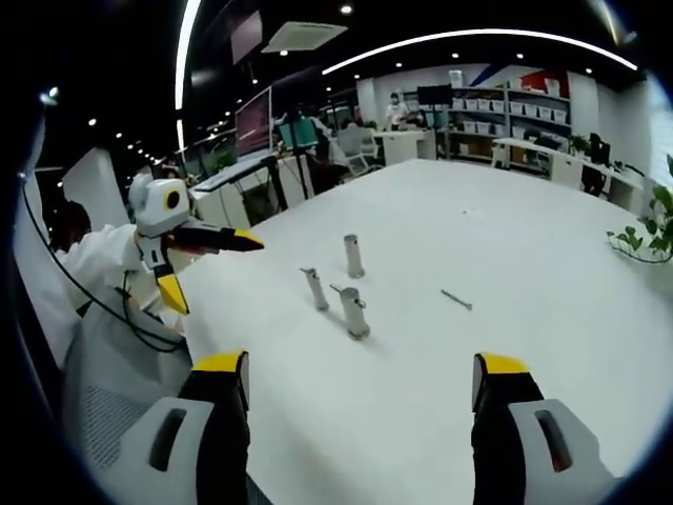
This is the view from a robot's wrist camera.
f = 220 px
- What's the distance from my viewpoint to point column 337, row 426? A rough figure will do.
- About 16cm.
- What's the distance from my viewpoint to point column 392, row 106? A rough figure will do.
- About 442cm.
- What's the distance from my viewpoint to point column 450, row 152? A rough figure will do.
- About 413cm.
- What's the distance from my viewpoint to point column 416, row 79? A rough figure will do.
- About 396cm.
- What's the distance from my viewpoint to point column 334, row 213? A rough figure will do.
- About 58cm.
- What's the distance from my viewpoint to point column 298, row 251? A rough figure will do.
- About 44cm.
